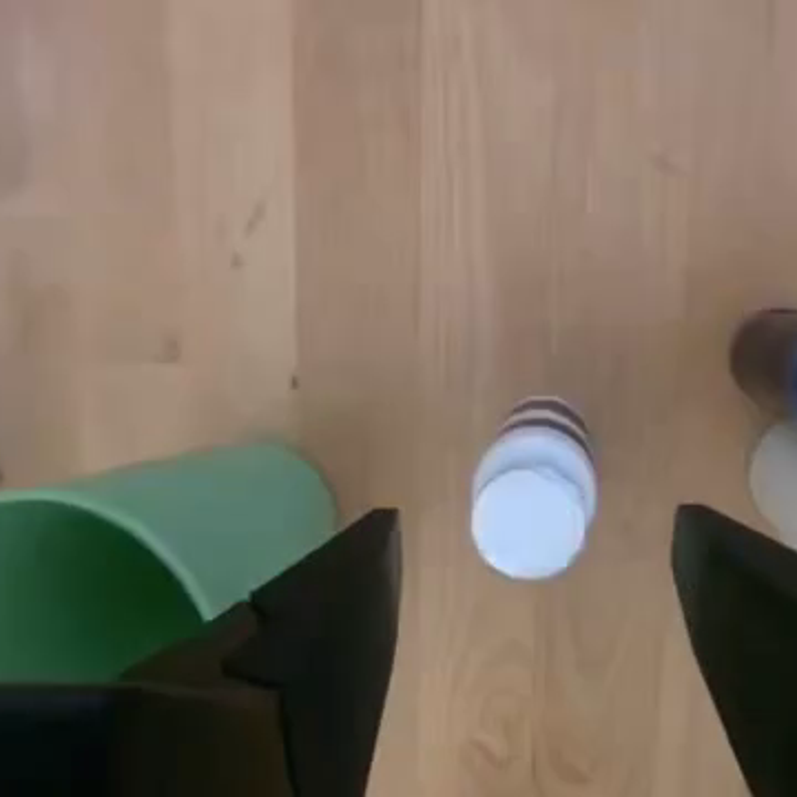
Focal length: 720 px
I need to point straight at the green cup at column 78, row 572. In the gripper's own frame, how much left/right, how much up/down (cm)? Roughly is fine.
Left by 12 cm / down by 6 cm.
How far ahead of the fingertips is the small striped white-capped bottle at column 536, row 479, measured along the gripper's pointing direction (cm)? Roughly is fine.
~5 cm.
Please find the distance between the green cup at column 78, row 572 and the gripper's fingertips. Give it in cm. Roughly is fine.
~16 cm.
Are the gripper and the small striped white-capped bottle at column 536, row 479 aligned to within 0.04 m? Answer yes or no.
Yes.
